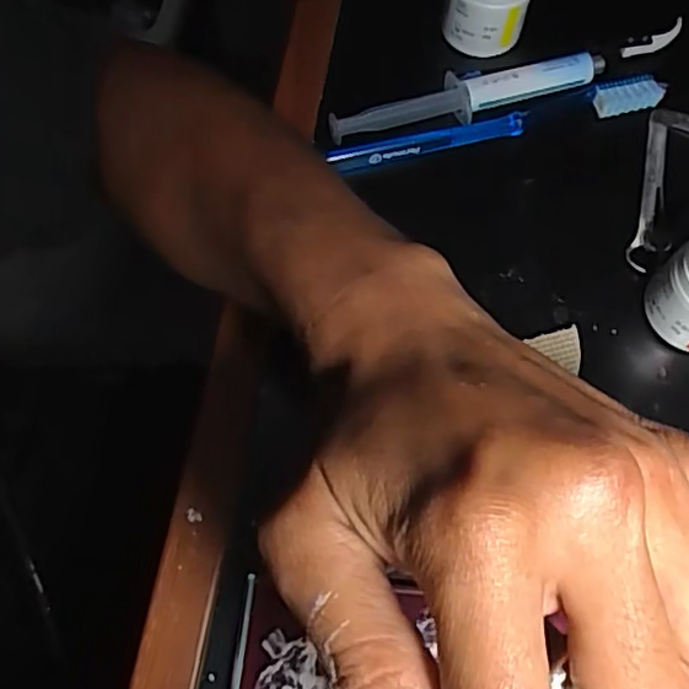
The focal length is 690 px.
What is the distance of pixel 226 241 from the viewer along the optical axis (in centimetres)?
24.3

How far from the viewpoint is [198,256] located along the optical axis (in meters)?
0.271

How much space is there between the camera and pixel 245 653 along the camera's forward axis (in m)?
0.261

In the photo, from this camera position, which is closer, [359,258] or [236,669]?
[359,258]

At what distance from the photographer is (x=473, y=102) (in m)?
0.341

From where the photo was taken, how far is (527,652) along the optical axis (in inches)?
4.98

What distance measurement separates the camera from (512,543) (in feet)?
0.420

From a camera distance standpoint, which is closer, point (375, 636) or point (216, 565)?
point (375, 636)

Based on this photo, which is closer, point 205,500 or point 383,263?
point 383,263

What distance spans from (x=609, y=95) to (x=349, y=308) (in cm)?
23.4

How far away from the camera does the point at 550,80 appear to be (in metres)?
0.344

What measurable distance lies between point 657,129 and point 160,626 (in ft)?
1.072

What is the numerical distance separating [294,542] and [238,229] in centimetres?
12.0

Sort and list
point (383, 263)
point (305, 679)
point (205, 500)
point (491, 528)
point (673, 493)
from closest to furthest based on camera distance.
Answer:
point (491, 528) < point (673, 493) < point (383, 263) < point (305, 679) < point (205, 500)

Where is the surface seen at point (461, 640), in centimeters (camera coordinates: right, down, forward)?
(2.2, 5.4, 12.9)

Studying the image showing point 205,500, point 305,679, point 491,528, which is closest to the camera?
point 491,528

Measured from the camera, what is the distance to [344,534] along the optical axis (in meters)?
0.154

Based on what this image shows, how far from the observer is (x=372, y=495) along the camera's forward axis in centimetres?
15.1

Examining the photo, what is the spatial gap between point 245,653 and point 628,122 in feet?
1.013

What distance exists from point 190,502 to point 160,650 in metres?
0.053

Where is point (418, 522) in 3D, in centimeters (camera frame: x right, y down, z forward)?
(1.5, 3.5, 13.7)

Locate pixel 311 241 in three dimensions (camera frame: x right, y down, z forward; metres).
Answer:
(-0.010, -0.033, 0.216)
